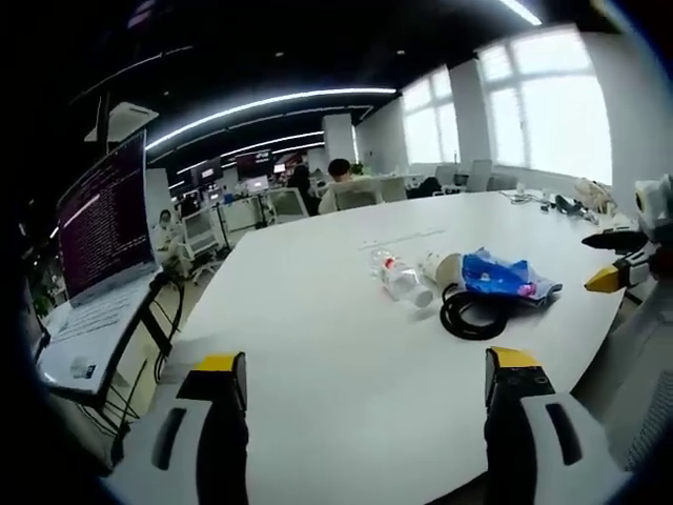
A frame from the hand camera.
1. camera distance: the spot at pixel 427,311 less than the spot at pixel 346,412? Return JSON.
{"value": false}
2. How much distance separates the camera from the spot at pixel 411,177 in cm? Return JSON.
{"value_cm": 331.6}
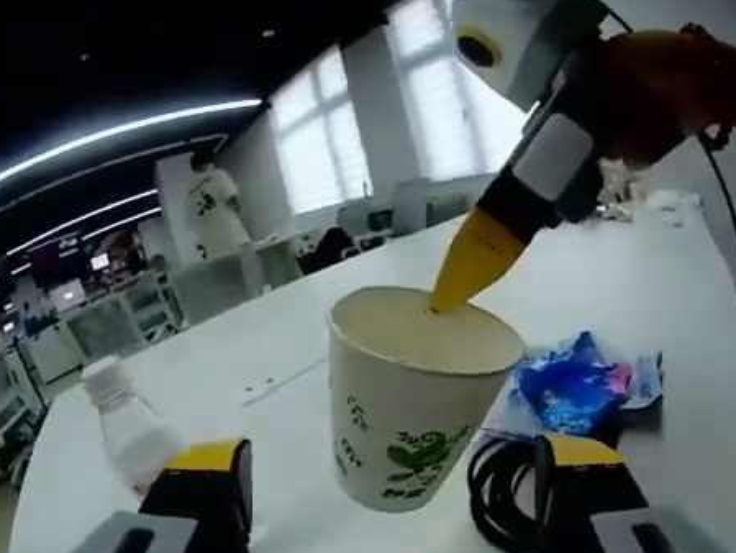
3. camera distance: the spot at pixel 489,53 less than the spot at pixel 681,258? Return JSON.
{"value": true}
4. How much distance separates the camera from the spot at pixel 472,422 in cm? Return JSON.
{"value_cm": 10.9}
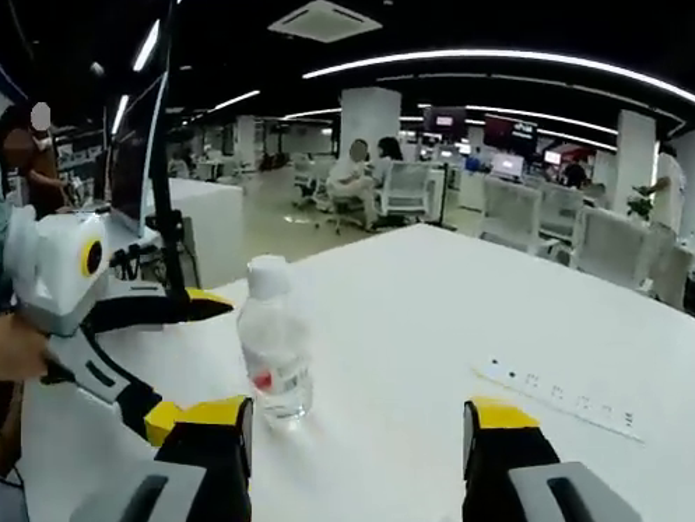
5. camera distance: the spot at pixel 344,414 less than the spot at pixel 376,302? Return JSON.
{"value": true}
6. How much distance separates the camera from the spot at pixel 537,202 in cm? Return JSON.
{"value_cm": 145.6}
